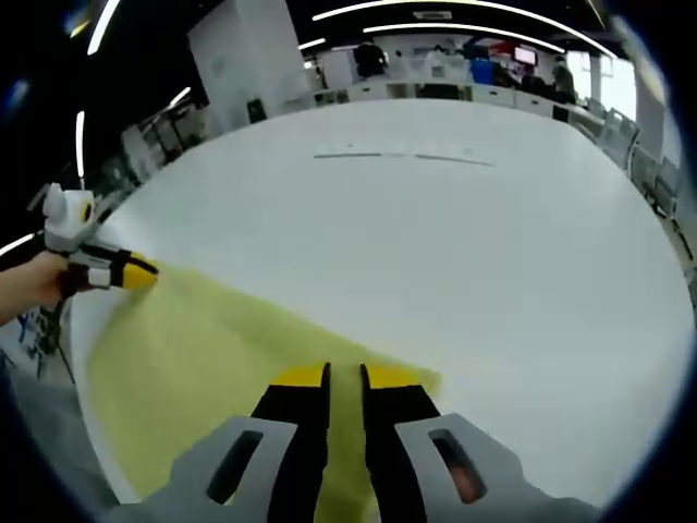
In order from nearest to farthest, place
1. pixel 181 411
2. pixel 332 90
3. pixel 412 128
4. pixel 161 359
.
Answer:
pixel 181 411 → pixel 161 359 → pixel 412 128 → pixel 332 90

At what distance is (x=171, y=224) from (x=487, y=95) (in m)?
2.241

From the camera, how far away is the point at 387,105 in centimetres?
62.7

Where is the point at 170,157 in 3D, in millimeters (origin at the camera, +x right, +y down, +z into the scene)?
(-3889, -2335, 3670)

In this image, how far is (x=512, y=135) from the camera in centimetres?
32.7

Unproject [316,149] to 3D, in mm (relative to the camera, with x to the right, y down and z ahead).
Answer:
(-54, -211, 396)

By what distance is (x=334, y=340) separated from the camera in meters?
0.135

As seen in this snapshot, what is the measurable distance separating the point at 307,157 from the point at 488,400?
0.413 meters

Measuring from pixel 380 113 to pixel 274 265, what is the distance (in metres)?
0.560

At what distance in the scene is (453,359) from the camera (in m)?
0.113

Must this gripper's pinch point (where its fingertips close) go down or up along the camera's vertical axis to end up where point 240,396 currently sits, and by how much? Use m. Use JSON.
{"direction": "down", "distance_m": 0.026}

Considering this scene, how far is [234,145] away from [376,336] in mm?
850

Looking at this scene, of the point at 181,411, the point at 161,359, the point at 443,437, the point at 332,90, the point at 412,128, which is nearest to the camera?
the point at 443,437

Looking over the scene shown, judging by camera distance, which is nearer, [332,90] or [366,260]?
[366,260]

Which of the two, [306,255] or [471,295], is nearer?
[471,295]

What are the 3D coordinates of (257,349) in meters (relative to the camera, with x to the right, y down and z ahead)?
(-0.057, 0.057, 0.136)

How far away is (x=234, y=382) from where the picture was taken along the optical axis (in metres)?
0.120

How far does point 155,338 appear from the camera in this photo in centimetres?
15.8

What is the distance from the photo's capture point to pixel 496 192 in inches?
8.14

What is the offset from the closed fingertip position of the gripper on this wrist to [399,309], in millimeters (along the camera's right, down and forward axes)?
(23, -25, 16)

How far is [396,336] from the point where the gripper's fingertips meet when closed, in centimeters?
2.3

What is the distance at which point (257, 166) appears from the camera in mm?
417

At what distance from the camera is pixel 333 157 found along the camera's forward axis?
1.143 feet

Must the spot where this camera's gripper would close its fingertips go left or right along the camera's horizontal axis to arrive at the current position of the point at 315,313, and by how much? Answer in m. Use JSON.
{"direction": "left", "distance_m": 0.032}

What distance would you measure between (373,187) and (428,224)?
0.297ft

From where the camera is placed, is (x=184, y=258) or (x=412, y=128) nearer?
(x=184, y=258)

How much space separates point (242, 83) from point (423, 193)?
9.794 ft
